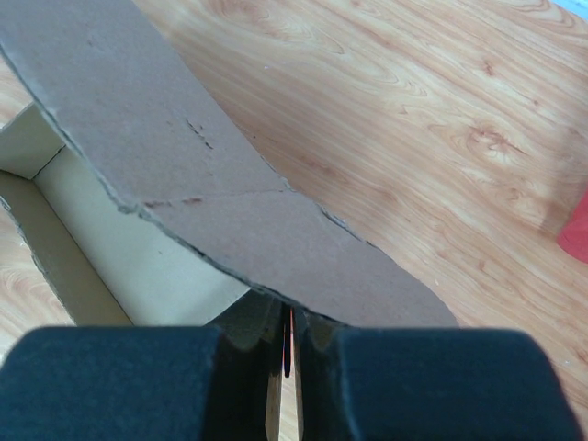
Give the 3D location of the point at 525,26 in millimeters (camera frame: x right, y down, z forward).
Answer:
(234, -192, 354)

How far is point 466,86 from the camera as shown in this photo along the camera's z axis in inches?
14.01

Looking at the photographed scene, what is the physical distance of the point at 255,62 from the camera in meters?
0.373

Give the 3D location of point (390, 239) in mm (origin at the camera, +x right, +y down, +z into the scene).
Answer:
(98, 21, 355)

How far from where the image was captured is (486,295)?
13.62 inches

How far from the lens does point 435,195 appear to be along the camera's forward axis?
0.354 metres

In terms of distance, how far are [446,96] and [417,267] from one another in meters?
0.174

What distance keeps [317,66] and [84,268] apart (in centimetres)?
31.2

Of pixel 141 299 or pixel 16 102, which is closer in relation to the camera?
pixel 141 299

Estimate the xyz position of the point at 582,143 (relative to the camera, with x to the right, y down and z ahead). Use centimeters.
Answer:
(28.5, -7.3, 34.5)

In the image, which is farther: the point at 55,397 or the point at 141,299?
the point at 141,299

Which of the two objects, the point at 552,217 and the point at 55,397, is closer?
the point at 55,397

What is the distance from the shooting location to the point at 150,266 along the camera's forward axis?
1.174 feet

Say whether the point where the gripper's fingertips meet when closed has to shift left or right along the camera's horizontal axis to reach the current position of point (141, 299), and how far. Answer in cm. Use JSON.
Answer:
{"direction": "left", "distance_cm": 14.5}

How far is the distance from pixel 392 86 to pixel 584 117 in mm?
188

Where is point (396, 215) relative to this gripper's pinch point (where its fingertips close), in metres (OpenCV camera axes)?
(0.111, -0.022, 0.206)

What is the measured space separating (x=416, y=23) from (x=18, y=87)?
433mm

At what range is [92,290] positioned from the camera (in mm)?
341

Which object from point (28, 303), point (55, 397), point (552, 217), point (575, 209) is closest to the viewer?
point (55, 397)

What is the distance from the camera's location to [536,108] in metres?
0.350

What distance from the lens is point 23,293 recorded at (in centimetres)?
38.0

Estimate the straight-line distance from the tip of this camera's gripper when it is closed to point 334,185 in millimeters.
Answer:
224

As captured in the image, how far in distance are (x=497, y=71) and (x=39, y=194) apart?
0.487 meters

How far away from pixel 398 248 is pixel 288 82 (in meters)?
0.203

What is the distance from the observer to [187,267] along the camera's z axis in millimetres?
352

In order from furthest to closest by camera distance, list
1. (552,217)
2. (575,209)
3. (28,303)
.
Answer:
(28,303) → (552,217) → (575,209)

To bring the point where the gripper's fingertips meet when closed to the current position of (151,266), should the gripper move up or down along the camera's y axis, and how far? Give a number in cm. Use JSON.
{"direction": "down", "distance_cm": 2.9}
